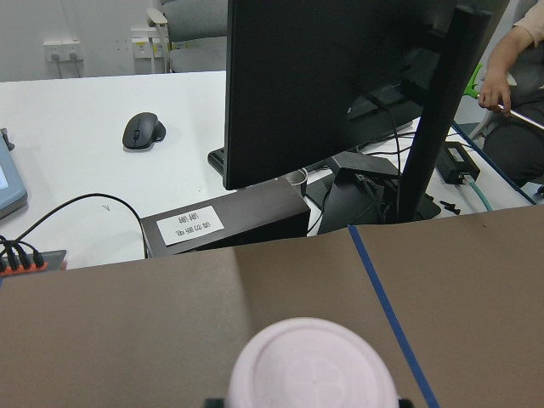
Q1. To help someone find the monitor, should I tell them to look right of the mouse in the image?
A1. yes

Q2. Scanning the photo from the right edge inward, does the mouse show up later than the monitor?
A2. yes

